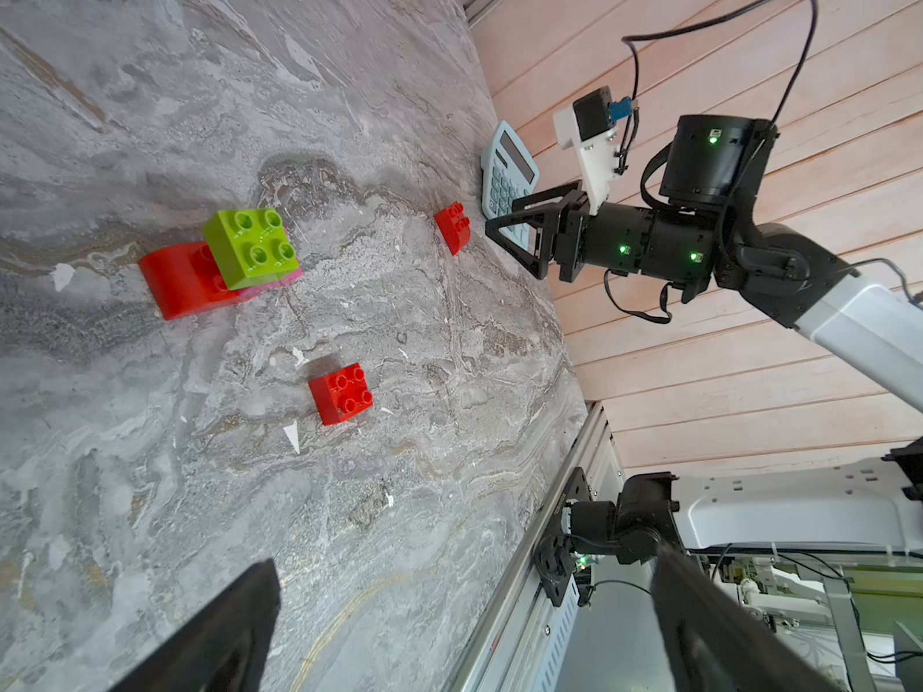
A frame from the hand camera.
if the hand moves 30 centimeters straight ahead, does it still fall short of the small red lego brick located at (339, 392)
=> Nope.
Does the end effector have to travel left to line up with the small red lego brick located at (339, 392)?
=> Yep.
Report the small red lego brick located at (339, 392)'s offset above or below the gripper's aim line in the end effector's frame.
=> Down: 5.2 centimeters.
